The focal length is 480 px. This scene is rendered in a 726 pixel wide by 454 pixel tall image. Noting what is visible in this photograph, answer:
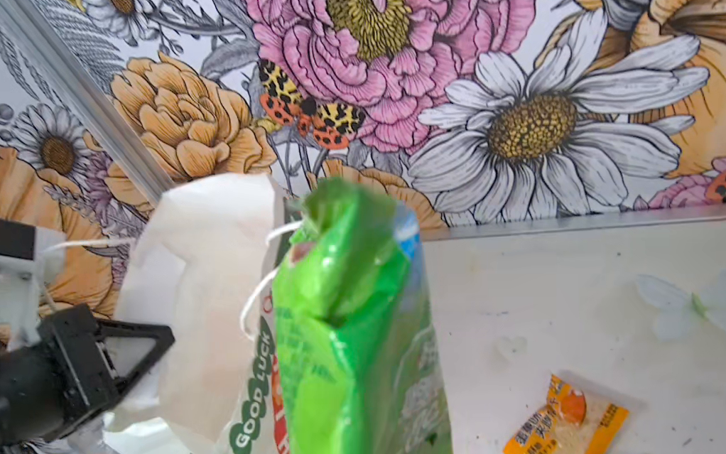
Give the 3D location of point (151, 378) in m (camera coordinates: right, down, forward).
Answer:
(-0.163, 0.110, 0.349)

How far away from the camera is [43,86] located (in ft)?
2.39

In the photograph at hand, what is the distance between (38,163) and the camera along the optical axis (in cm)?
70.5

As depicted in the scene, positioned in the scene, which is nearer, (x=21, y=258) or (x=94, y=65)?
(x=21, y=258)

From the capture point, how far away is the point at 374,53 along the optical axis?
1.981 ft

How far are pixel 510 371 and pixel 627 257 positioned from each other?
0.634 feet

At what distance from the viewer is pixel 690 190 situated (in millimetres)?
607

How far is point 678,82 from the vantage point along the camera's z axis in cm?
53.1

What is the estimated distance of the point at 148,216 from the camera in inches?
34.20

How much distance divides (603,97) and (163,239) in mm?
484

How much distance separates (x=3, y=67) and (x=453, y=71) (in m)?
0.62

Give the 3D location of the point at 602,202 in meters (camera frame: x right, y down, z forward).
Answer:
(0.311, -0.024, 0.653)

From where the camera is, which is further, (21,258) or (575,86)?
(575,86)

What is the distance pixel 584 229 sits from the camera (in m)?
0.63

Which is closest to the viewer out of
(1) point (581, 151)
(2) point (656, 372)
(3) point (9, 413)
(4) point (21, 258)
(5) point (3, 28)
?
(3) point (9, 413)

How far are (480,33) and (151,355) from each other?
0.45 metres

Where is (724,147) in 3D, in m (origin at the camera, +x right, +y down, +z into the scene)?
(0.394, -0.076, 0.561)

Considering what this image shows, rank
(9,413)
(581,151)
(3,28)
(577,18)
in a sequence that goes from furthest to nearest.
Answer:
(3,28)
(581,151)
(577,18)
(9,413)

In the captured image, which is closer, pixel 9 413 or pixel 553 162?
pixel 9 413

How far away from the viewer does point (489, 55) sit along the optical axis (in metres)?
0.57

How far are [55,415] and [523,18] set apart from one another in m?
0.54

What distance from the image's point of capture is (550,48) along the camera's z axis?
0.54 meters

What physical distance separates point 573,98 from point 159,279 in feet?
1.57
